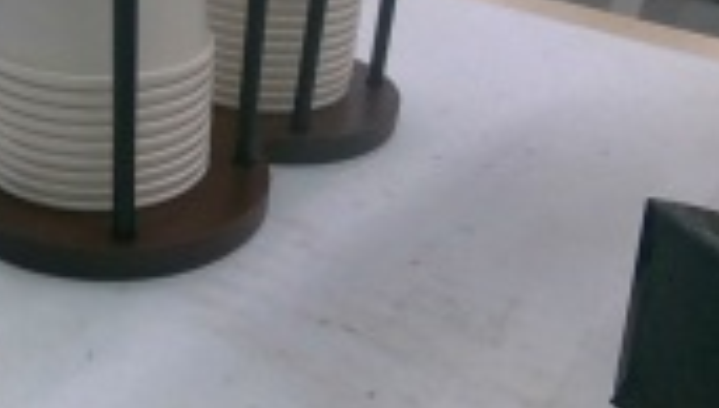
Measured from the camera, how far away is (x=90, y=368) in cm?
22.7

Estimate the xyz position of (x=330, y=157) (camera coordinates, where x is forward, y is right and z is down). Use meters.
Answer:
(0.349, -0.012, -0.017)

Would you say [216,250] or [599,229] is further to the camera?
[599,229]

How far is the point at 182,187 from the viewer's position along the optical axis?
28.7cm

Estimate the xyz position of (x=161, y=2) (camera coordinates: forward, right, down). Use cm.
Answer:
(25.2, -5.5, -5.6)

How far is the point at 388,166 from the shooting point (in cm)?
35.7

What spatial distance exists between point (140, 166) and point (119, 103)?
3.3cm

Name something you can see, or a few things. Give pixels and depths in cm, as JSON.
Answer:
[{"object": "stacks", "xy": [90, 14], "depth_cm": 24.3}]

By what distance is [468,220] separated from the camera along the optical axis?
328 millimetres

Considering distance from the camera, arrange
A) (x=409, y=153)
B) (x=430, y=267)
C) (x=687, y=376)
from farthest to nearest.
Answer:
(x=409, y=153), (x=430, y=267), (x=687, y=376)

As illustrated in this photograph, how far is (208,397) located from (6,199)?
9.7cm

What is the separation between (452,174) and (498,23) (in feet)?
0.684

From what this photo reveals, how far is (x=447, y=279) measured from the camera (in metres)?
0.293

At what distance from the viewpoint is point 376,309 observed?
27.1 centimetres

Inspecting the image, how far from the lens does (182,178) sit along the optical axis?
0.285m

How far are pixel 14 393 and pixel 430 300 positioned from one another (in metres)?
0.126

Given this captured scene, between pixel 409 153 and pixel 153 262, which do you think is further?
pixel 409 153

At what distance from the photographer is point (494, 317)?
27.8 cm
